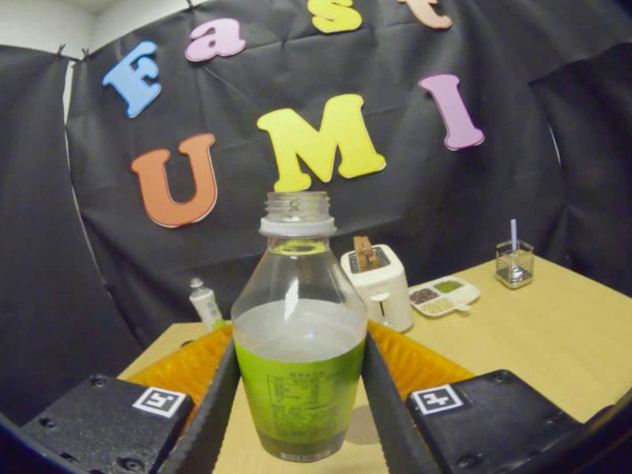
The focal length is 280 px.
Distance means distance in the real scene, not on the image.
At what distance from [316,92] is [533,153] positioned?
2.743ft

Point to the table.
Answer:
(571,338)

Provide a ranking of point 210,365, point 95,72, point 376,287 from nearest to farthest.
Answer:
point 210,365 → point 376,287 → point 95,72

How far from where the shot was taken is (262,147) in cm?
81.0

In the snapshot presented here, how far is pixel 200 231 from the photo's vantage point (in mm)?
845

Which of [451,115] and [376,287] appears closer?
[376,287]

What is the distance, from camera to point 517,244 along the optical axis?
1.904 ft

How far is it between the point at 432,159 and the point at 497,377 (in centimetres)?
84.4

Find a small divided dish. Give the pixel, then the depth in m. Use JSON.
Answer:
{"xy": [445, 296], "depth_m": 0.636}

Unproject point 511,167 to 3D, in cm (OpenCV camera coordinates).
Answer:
(69.8, -25.8, 77.3)

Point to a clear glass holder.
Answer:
[515, 262]

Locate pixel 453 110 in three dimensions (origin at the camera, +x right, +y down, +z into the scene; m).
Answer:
(0.468, -0.470, 0.750)

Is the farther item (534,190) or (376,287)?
(534,190)

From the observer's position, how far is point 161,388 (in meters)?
0.08

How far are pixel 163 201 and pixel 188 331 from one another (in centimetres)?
49.9

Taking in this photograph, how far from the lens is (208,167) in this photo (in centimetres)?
81.6

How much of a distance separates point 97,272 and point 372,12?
155.5 cm

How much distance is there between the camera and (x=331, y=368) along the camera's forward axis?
102 millimetres

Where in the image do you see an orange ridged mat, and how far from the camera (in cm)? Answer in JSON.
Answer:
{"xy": [423, 360], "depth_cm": 10.2}

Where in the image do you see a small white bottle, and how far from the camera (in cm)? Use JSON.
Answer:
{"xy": [206, 304], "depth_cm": 62.5}

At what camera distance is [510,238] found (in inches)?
32.56

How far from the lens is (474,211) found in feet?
2.68

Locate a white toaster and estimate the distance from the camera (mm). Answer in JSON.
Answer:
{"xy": [379, 287], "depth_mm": 518}
